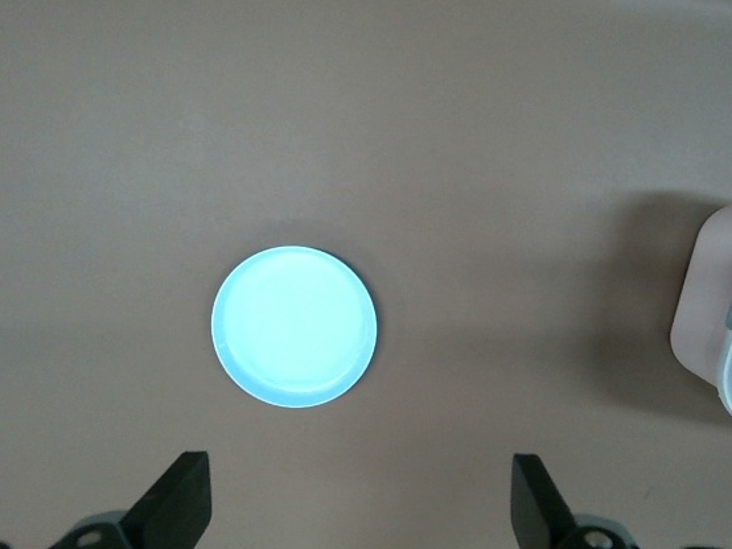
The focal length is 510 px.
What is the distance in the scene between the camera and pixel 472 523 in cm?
61.5

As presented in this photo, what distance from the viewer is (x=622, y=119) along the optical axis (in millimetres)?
553

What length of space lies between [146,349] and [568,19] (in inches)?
23.72

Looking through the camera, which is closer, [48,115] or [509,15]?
[509,15]

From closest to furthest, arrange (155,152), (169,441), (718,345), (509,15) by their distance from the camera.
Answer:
1. (718,345)
2. (509,15)
3. (155,152)
4. (169,441)

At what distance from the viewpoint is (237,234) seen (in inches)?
23.21

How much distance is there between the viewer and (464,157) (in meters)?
0.567

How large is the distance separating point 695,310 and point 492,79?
0.328 metres

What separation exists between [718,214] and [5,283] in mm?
803

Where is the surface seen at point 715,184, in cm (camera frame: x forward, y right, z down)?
(55.5, 39.3, -10.2)

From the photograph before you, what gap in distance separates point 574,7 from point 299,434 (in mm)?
572

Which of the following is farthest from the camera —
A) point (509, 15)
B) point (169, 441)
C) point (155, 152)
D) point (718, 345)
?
point (169, 441)

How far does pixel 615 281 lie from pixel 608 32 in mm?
273

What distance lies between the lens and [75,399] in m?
0.623

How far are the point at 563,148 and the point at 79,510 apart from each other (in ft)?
2.368

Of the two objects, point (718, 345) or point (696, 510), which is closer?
point (718, 345)

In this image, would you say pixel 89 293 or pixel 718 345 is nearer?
pixel 718 345

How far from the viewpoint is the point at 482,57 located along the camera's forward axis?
554mm

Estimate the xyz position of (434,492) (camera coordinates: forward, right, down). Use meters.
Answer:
(0.613, 0.083, 0.267)

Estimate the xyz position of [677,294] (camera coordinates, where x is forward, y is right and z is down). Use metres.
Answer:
(0.570, 0.360, 0.024)

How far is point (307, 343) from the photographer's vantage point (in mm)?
595

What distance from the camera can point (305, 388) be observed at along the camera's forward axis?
600 mm

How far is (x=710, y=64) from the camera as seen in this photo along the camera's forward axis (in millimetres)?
541
